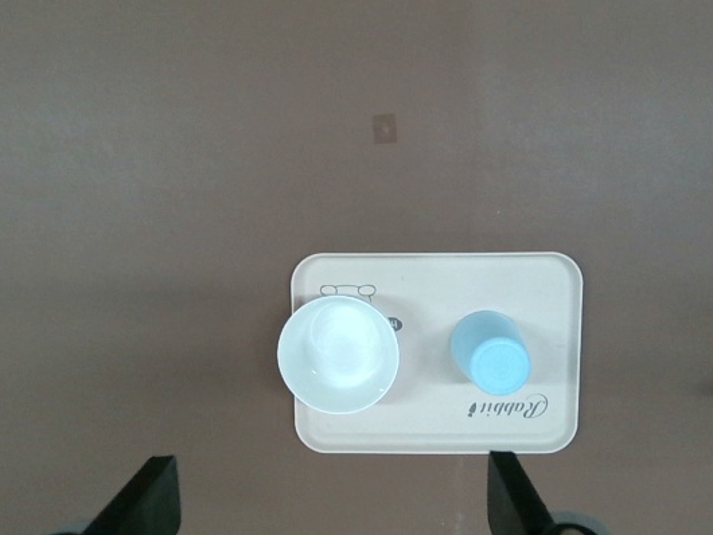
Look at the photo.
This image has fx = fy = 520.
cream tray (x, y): (x=432, y=280)
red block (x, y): Not in view
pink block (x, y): Not in view
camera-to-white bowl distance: 553 mm
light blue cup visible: Yes
